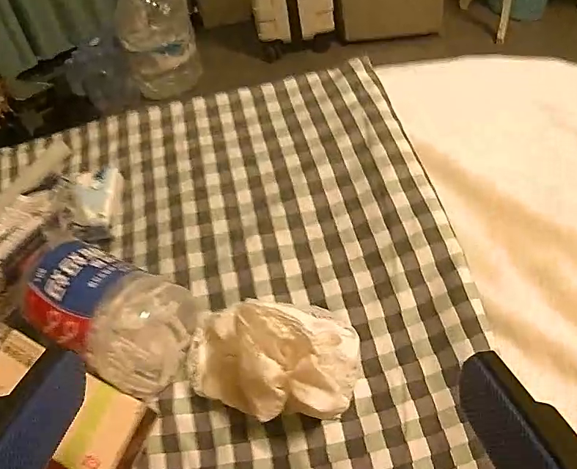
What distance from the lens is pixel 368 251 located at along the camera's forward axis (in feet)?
0.83

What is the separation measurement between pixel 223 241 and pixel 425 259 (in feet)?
0.39

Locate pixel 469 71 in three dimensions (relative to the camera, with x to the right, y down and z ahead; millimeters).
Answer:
(149, -132, 332)

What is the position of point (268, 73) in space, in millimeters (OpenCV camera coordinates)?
(-64, -535, 1435)

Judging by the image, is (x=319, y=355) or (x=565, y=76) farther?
(x=565, y=76)

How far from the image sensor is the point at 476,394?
0.10 m

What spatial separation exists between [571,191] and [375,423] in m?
0.20

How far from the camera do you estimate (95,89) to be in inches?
53.48

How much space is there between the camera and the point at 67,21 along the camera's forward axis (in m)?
1.65

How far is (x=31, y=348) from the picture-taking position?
0.21 meters

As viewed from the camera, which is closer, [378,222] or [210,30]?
[378,222]

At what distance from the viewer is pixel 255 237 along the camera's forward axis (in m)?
0.27

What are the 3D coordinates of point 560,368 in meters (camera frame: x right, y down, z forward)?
(0.141, 0.070, 0.197)

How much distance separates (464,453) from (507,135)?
0.22m

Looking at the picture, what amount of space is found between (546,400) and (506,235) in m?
0.10

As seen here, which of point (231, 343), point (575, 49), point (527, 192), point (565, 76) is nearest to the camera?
point (231, 343)

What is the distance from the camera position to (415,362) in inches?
8.39

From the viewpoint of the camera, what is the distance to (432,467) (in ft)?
0.59

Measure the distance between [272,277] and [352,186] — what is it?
3.04 inches

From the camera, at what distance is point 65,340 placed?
199mm

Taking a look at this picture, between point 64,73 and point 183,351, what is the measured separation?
1.78 m

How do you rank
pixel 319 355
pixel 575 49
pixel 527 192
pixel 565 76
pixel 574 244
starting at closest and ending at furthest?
pixel 319 355 < pixel 574 244 < pixel 527 192 < pixel 565 76 < pixel 575 49

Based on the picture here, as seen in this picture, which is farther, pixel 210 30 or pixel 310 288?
pixel 210 30
